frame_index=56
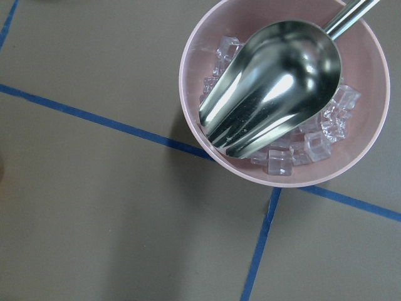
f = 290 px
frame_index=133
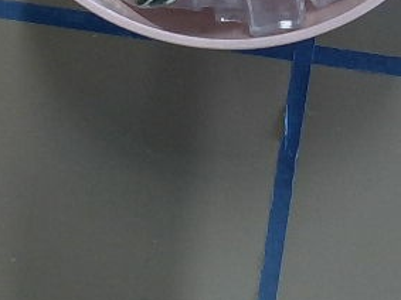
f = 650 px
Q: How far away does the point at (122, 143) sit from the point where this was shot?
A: Roughly 347 millimeters.
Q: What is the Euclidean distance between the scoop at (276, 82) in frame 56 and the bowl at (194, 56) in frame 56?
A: About 87 millimeters, straight-line.
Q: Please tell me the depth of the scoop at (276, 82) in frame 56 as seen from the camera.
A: I'd estimate 292 millimeters.
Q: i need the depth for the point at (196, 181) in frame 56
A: It's about 359 millimeters away.
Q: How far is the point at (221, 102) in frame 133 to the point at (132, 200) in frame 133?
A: Straight line: 69 millimeters.
